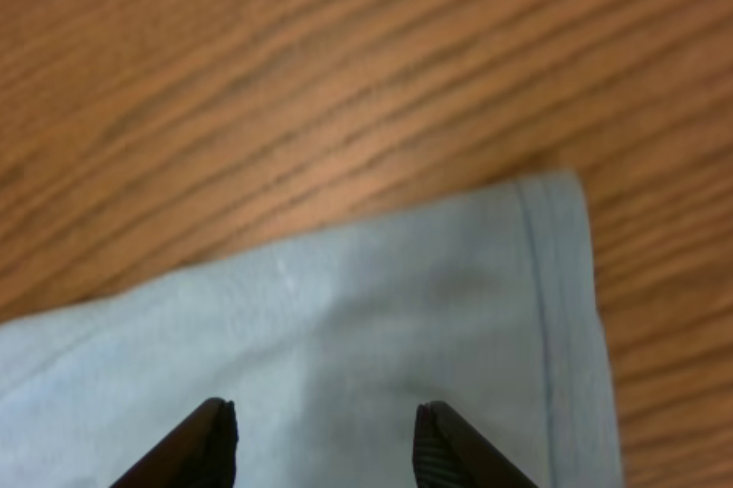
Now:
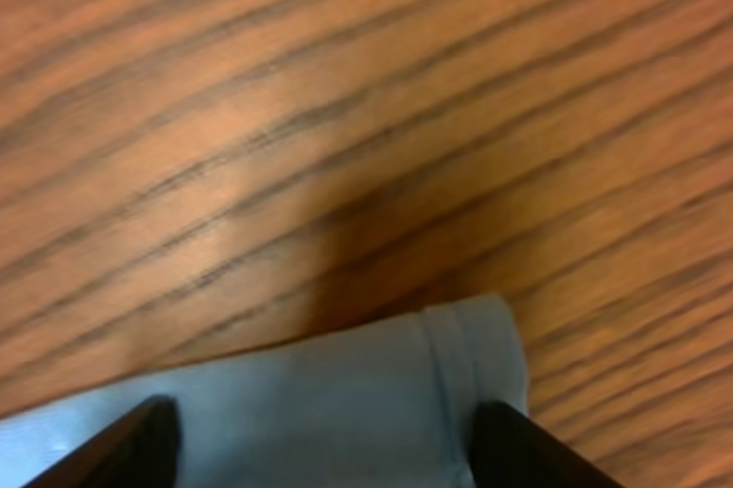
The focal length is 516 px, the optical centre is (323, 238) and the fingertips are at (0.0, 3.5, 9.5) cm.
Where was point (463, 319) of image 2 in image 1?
[546, 188]
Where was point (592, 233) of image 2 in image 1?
[640, 126]
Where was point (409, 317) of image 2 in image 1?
[509, 186]
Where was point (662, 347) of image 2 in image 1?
[693, 209]
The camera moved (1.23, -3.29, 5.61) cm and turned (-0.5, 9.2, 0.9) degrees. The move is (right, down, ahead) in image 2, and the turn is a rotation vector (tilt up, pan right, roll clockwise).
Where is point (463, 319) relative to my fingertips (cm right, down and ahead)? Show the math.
Same point in image 1: (546, 188)
Lens distortion: small
Corrected for the turn = (546, 188) rotated by (0.5, -9.2, -0.9) degrees = (453, 184)
Disparity in y = 184 - 319 = -135 px
Pixels from centre = 184 - 238 = -54 px
Depth = (focal length · move down - pixels from centre · move ahead) / disparity = (516 · (-3.29) - (-54) · 5.61) / (-135) = (-1697.64 - (-302.94)) / (-135) = -1394.7 / (-135) = 10.3 cm
Right of the camera = (x - centre x) · depth / focal length = (463 - 323) · 10.3 / 516 = 2.8 cm
Down from the camera = (y - centre y) · depth / focal length = (319 - 238) · 10.3 / 516 = 1.6 cm
Offset = (right, down, depth) - fingertips = (2.8, 1.6, 10.3) - (0.0, 3.5, 9.5) = (2.8, -1.9, 0.8) cm
Between the fingers? no
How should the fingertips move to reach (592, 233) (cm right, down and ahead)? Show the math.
Same point in image 1: (640, 126)
Lens distortion: small
Corrected for the turn = (640, 126) rotated by (0.5, -9.2, -0.9) degrees = (534, 126)
Disparity in y = 126 - 233 = -107 px
Pixels from centre = 126 - 238 = -112 px
Depth = (focal length · move down - pixels from centre · move ahead) / disparity = (516 · (-3.29) - (-112) · 5.61) / (-107) = (-1697.64 - (-628.32)) / (-107) = -1069.32 / (-107) = 10.0 cm
Right of the camera = (x - centre x) · depth / focal length = (592 - 323) · 10.0 / 516 = 5.2 cm
Down from the camera = (y - centre y) · depth / focal length = (233 - 238) · 10.0 / 516 = -0.1 cm
Offset = (right, down, depth) - fingertips = (5.2, -0.1, 10.0) - (0.0, 3.5, 9.5) = (5.2, -3.6, 0.5) cm
Between the fingers? no
